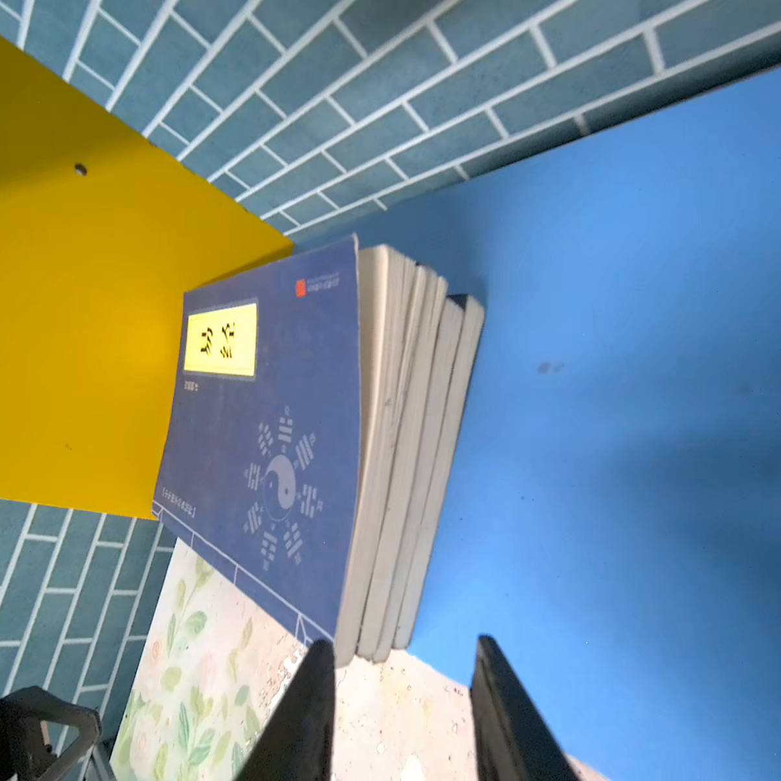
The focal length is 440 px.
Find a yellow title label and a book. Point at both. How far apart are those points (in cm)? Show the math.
Yellow title label: pixel (222, 332), depth ≈ 23.1 cm
Book: pixel (304, 427), depth ≈ 16.8 cm
Difference in the image plane ≈ 7.1 cm
Depth difference = 23.1 − 16.8 = 6.3 cm
Total distance = √(difference in the image plane² + depth difference²) = √(7.1² + 6.3²) = 9.5 cm
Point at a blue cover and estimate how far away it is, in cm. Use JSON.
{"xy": [256, 492], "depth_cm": 19.0}
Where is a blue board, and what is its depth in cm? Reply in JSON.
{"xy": [725, 532], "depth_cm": 11.6}
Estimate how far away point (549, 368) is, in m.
0.16
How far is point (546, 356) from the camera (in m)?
0.17
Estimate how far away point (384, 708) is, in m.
0.33
